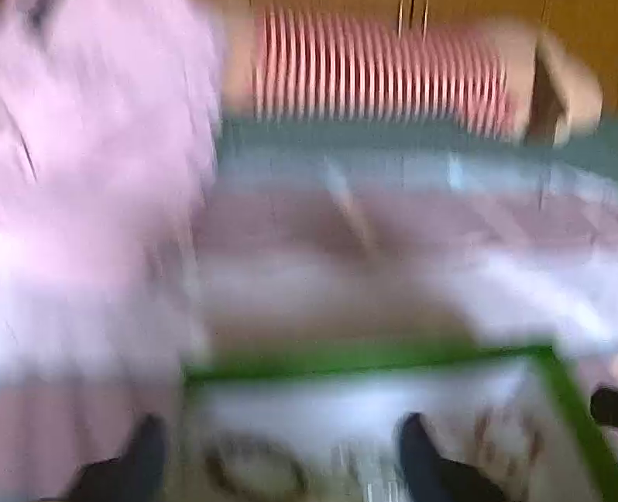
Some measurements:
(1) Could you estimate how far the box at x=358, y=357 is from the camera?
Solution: About 30.4 cm.
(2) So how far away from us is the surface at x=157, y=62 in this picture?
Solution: About 55.2 cm.
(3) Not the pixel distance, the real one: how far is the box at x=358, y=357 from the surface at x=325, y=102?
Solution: About 64.3 cm.
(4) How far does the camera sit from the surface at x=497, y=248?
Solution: About 54.0 cm.
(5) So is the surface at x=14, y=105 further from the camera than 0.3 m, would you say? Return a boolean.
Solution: True
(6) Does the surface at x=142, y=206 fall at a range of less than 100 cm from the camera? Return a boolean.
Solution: True
